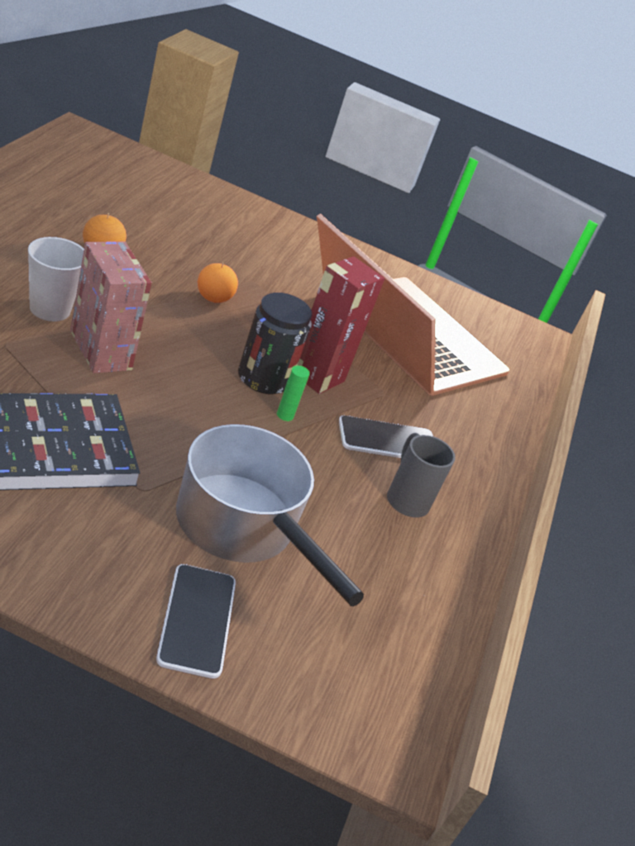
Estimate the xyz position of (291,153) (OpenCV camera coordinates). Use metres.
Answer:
(-0.117, -1.208, 4.536)

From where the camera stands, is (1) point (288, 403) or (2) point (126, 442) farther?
(1) point (288, 403)

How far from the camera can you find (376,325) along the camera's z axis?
1.794 metres

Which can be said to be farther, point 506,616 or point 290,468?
point 290,468

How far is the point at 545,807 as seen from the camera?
2260 mm

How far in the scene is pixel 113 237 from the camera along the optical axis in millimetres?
1759

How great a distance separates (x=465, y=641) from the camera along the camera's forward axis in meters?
1.343

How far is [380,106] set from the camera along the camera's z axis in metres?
4.402

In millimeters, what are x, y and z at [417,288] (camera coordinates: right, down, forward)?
(200, -267, 2017)

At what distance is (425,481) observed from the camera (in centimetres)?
145.7

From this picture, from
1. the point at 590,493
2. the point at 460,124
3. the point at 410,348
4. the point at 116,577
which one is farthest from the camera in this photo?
the point at 460,124

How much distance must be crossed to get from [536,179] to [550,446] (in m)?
1.382

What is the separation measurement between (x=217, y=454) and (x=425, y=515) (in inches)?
12.95

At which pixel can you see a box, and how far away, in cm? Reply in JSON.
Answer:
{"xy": [109, 306], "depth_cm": 146.7}

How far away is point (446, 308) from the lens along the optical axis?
2015 millimetres

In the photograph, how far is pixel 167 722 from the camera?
2.148m

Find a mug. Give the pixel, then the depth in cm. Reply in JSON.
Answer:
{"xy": [420, 475], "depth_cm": 145.4}

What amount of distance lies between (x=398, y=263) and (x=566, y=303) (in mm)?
2264

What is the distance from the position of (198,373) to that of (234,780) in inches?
37.18
